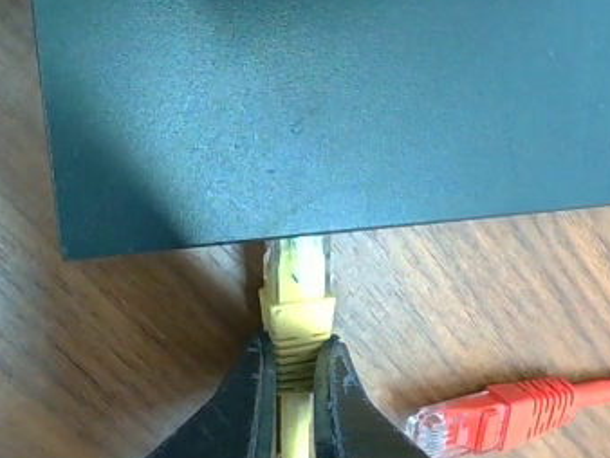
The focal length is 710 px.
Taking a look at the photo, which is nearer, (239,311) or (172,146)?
(172,146)

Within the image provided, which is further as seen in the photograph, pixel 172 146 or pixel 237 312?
pixel 237 312

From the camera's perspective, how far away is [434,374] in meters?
0.17

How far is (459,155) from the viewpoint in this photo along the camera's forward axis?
0.13 m

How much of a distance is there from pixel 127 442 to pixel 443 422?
6.8cm

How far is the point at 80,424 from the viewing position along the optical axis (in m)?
0.14

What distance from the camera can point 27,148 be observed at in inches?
5.05

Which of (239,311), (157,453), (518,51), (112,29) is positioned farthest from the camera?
(239,311)

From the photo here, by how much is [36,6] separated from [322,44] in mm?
43

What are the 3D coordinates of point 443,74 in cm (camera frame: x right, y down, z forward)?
(2.4, -2.6, 12.3)

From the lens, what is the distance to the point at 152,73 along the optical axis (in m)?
0.11

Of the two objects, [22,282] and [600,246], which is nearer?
[22,282]

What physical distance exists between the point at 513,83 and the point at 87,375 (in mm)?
98

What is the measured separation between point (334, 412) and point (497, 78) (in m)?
0.07

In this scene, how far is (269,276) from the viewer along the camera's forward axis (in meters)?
0.14

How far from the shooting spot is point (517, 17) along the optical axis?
0.12m

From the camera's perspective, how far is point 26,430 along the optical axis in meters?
0.14

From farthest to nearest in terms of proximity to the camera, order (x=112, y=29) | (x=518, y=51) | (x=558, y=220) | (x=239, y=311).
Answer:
(x=558, y=220) > (x=239, y=311) > (x=518, y=51) > (x=112, y=29)

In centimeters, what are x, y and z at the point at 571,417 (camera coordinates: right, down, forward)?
(6.5, 4.6, 17.1)

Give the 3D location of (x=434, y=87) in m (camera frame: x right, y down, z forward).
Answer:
(0.022, -0.024, 0.123)

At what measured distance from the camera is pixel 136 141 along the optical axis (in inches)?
4.35

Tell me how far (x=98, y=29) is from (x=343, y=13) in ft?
0.13

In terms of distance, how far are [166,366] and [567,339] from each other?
3.91 inches
